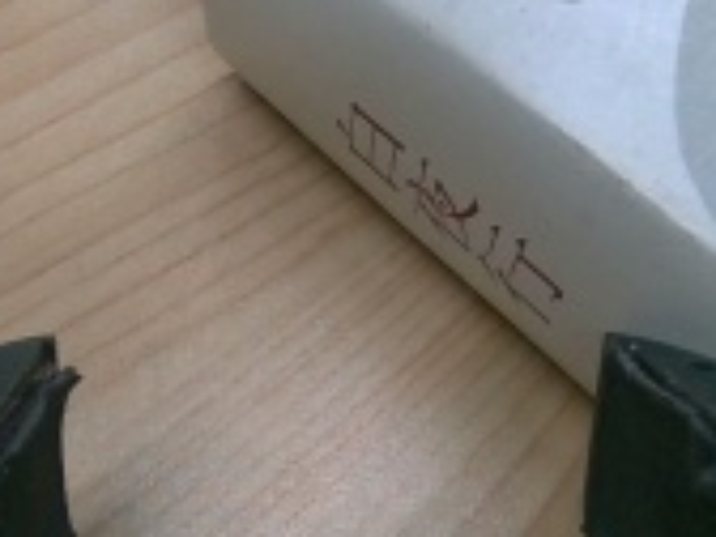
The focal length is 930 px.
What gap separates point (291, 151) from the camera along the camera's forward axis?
0.148 m

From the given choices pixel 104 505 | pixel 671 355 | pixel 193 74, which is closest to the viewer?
pixel 671 355

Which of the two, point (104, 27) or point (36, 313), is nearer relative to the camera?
point (36, 313)

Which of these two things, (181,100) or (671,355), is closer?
(671,355)

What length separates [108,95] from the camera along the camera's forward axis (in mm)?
150

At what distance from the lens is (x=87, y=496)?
11.1 cm

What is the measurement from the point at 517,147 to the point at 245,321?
4.4 cm

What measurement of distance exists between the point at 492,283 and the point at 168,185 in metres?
0.052

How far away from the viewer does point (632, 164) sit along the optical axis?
10.0 centimetres

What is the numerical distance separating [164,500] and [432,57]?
0.204ft

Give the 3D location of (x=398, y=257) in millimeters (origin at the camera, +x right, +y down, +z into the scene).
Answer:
(5, -1, 138)

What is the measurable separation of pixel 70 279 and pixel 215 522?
1.66 inches

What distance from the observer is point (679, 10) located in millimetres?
111

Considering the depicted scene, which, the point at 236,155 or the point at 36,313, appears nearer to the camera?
the point at 36,313

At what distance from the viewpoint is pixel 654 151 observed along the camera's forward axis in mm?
100

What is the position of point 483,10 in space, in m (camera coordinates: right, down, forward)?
(0.014, -0.029, 0.110)

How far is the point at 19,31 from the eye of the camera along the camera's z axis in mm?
157

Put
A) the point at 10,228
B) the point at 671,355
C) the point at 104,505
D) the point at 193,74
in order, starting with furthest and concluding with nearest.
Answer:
the point at 193,74 → the point at 10,228 → the point at 104,505 → the point at 671,355

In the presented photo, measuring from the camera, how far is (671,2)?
0.367 feet

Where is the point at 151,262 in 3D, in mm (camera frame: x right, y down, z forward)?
(-30, -1, 132)

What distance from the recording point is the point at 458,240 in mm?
124

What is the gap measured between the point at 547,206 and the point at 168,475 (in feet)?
0.183
